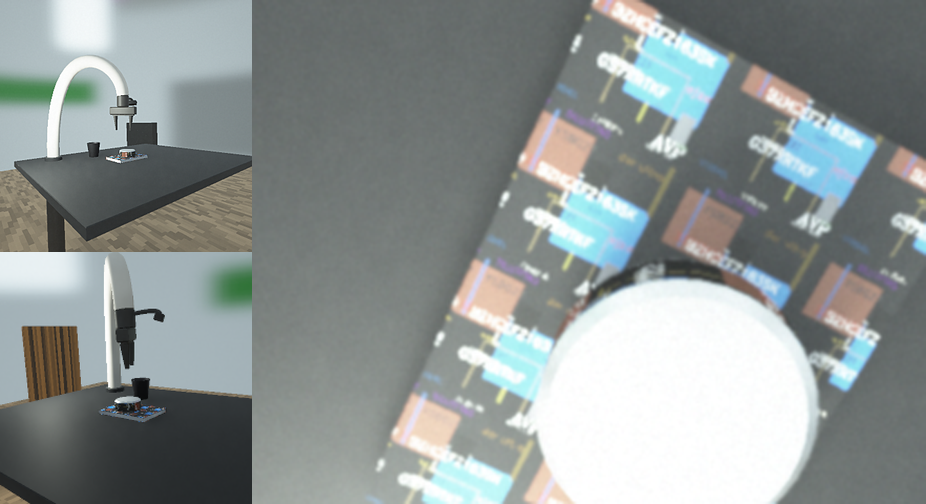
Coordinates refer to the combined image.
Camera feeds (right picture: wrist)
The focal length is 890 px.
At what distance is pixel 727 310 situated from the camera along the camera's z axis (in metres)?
0.252

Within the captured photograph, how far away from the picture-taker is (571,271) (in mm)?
288

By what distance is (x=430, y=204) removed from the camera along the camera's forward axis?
0.301 m

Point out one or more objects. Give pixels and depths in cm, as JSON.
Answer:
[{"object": "can", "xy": [676, 402], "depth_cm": 25.8}, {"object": "book", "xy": [614, 202], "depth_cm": 28.3}]

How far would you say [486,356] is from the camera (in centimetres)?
29.7

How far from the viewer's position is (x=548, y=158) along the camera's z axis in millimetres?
281

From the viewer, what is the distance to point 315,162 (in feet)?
0.987

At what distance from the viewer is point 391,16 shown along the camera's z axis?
0.290 metres
